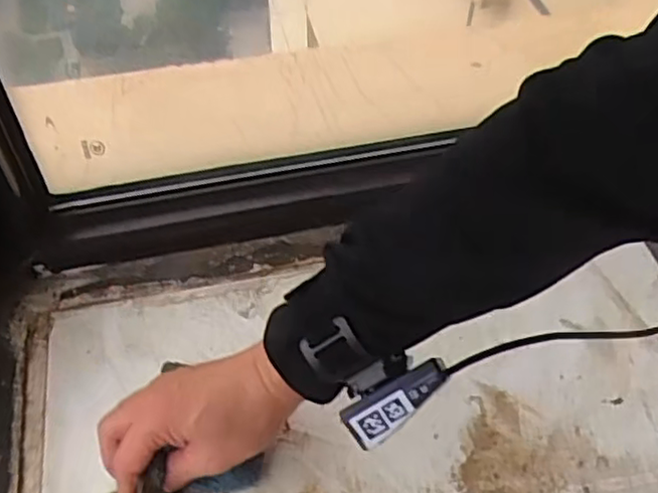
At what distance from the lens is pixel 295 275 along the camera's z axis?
591mm

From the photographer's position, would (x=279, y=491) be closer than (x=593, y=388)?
Yes

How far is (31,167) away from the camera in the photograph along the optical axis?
54.7 cm

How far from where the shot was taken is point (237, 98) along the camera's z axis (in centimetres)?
77.0

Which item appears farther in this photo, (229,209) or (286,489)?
(229,209)

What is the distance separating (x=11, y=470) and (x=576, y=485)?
395 mm

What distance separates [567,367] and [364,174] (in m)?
0.232

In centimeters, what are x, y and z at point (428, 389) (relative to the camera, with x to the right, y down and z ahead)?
(6.0, 8.7, 41.5)

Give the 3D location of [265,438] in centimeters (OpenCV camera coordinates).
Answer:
(-4.0, 12.1, 43.2)

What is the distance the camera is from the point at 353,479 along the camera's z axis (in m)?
0.480

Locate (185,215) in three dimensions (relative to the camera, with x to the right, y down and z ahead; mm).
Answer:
(-123, -26, 588)

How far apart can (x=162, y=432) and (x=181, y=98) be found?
451 millimetres

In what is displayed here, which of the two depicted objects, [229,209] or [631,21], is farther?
[631,21]

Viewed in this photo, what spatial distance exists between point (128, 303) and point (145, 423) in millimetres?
166

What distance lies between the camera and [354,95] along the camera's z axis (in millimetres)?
779

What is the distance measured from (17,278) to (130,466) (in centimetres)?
21.9

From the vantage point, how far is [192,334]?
55.4cm

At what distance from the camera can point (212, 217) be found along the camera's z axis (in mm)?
592

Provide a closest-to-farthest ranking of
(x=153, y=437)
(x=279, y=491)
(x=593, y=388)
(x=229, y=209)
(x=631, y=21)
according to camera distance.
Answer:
(x=153, y=437) → (x=279, y=491) → (x=593, y=388) → (x=229, y=209) → (x=631, y=21)

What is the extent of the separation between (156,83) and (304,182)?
26.6 cm

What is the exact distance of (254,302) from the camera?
1.874ft

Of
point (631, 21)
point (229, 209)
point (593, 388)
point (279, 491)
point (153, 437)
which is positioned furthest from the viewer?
point (631, 21)

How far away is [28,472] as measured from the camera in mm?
480
